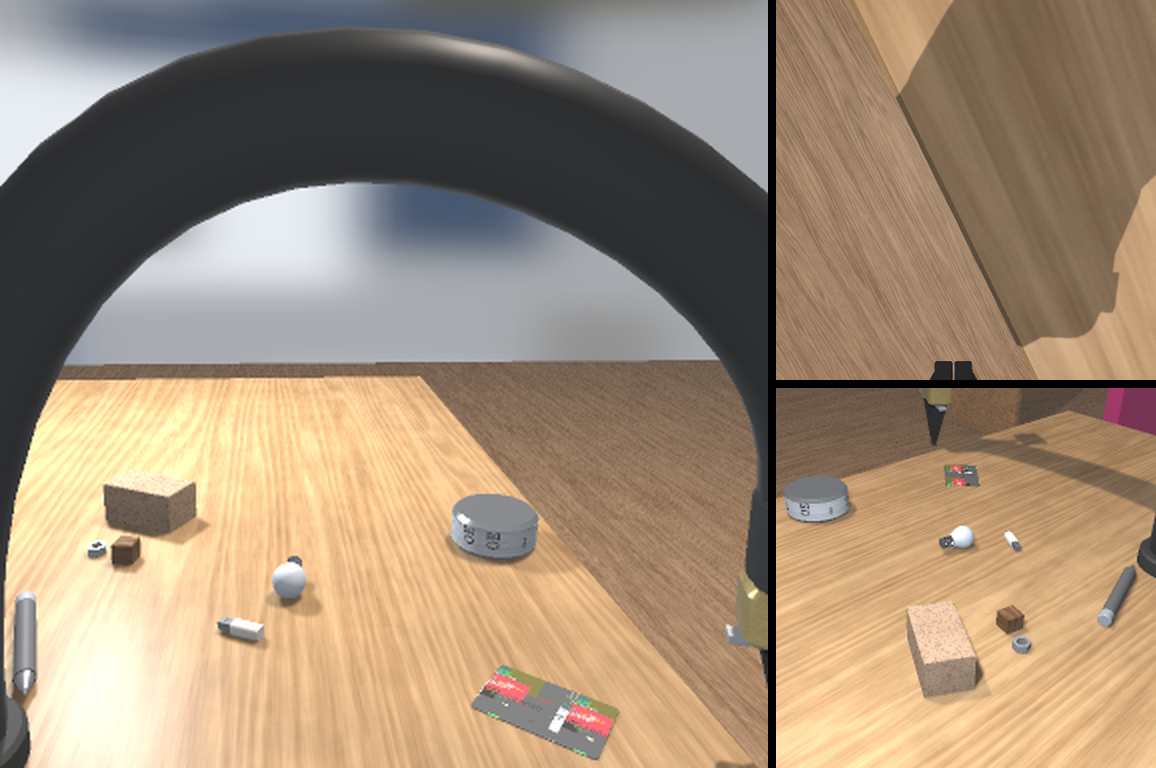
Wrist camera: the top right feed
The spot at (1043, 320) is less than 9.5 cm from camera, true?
No
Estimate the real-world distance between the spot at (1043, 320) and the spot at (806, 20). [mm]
886 mm
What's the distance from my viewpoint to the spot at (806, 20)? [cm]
91.7 cm
